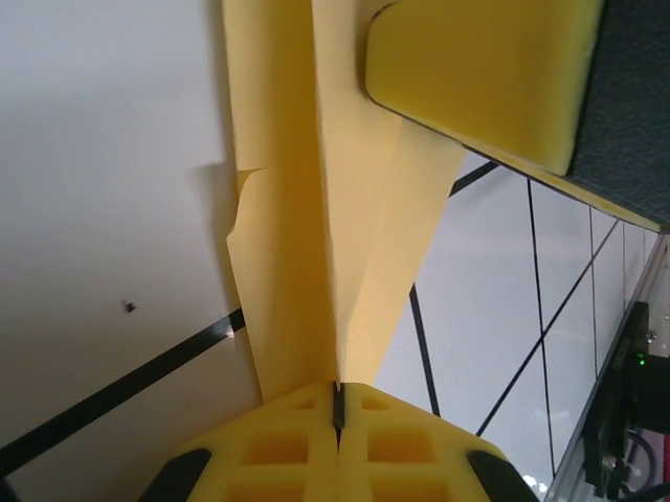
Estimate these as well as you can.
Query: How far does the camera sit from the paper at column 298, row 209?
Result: around 8.6 centimeters
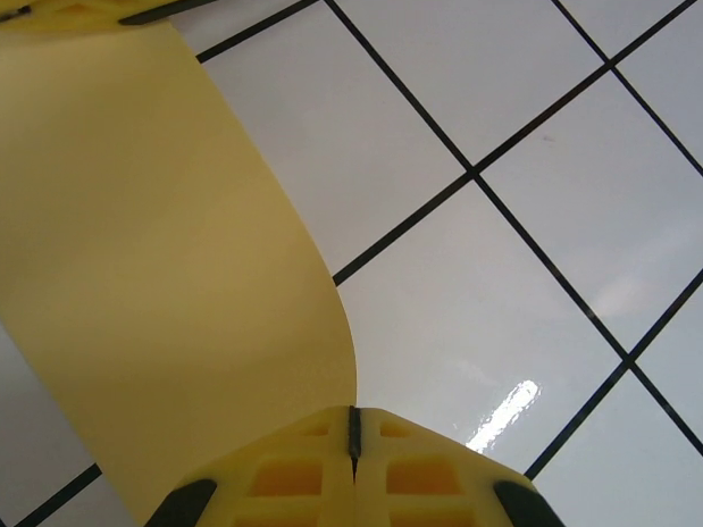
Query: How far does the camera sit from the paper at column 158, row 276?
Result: around 15.0 centimeters
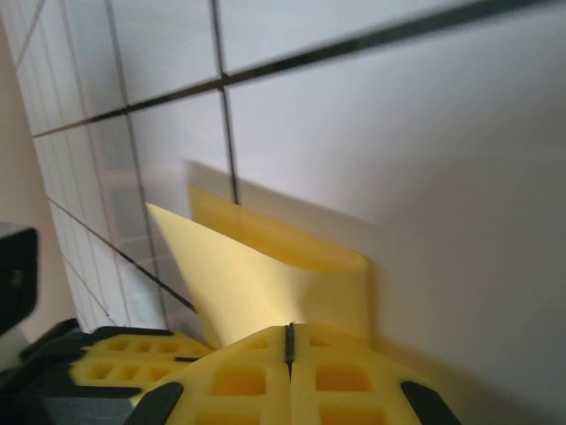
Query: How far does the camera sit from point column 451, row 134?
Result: around 6.1 centimeters
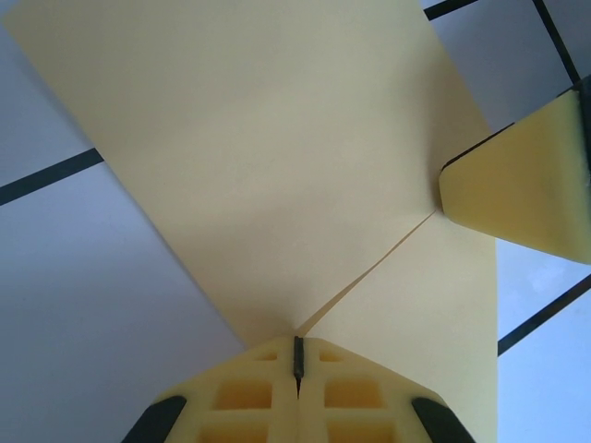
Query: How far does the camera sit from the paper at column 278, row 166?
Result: around 9.9 centimeters
